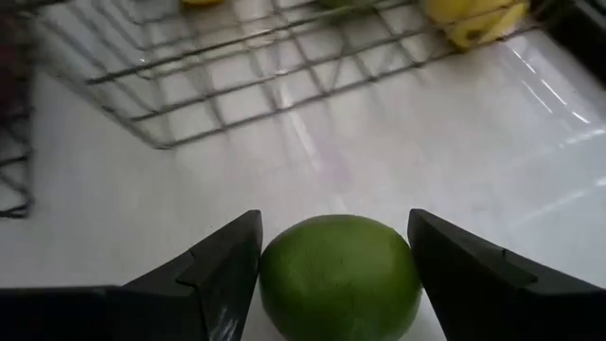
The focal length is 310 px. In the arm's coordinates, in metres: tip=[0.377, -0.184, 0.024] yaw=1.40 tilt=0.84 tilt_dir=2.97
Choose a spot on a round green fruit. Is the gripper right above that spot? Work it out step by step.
Round green fruit: at (342, 278)
Where the gripper would land: (334, 224)
Offset right in the picture ≈ -0.001 m
Offset up in the picture ≈ -0.020 m
Picture right, in the arm's axes = (cos(yaw), sin(yaw)) = (cos(1.40), sin(1.40)) = (0.170, 0.985)
Picture up, in the arm's axes = (-sin(yaw), cos(yaw)) = (-0.985, 0.170)
Move = offset right × picture right + offset up × picture up = -0.001 × (0.170, 0.985) + (-0.020) × (-0.985, 0.170) = (0.020, -0.004) m
Goal = tip + move = (0.377, -0.184) + (0.020, -0.004) = (0.397, -0.188) m
Length of the move = √(0.020² + (-0.004)²) = 0.02040 m
Lined up (within 0.02 m)? 0.02040 ≥ 0.02, so no
